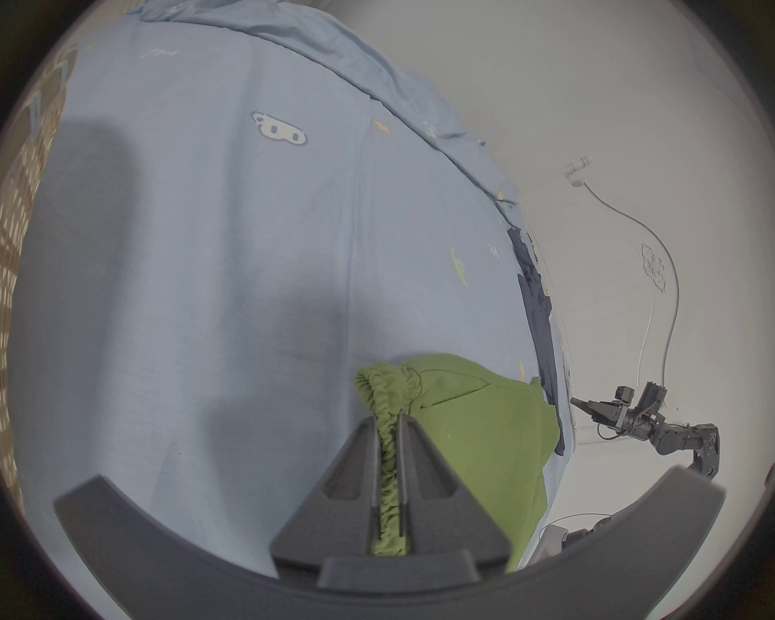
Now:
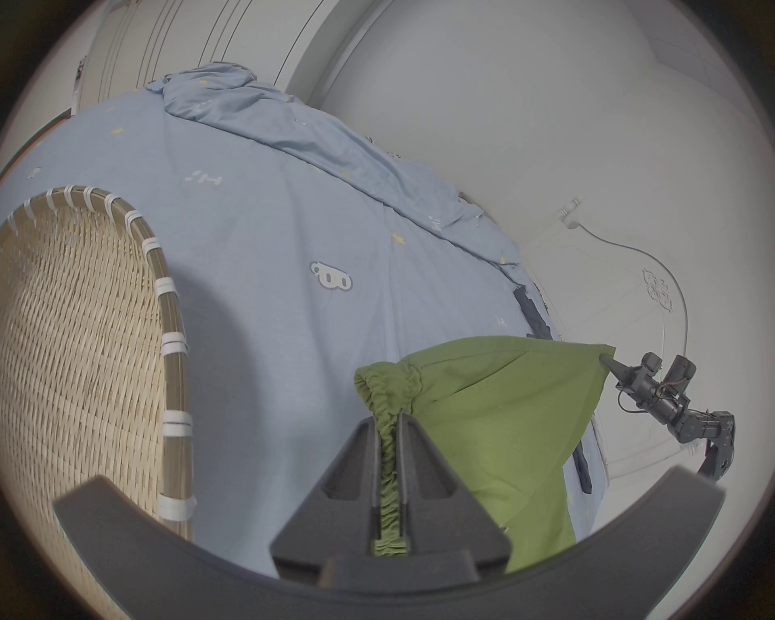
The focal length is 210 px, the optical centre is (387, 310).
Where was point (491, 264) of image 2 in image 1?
[488, 195]
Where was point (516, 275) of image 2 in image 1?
[511, 216]
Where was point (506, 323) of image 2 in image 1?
[498, 254]
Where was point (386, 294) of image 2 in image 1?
[354, 165]
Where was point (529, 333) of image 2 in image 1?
[519, 275]
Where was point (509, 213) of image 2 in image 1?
[512, 160]
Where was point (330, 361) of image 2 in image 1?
[245, 212]
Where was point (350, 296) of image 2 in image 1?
[301, 151]
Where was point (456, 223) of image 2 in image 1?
[454, 138]
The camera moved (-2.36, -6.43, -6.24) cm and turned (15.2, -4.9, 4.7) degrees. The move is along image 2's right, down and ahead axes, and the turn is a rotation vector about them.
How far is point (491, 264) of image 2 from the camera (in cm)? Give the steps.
In image 1: (488, 195)
Lens distortion: too large to triangulate
Estimated depth ≈ 68.7 cm
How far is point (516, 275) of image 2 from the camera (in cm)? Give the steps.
In image 1: (511, 216)
Lens distortion: too large to triangulate
Estimated depth ≈ 74.5 cm
